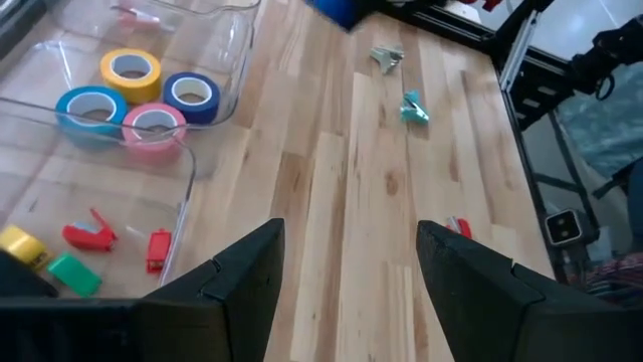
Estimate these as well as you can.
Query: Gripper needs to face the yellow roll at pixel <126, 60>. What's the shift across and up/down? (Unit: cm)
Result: left 24.3 centimeters, then up 6.2 centimeters
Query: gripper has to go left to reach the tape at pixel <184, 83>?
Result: yes
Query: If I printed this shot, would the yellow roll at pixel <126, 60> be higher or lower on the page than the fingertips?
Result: higher
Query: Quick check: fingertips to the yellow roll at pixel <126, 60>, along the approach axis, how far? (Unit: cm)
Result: 30.7 centimeters
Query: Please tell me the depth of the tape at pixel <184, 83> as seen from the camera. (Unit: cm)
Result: 38.5 centimeters
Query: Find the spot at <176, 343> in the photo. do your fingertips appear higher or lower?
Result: higher
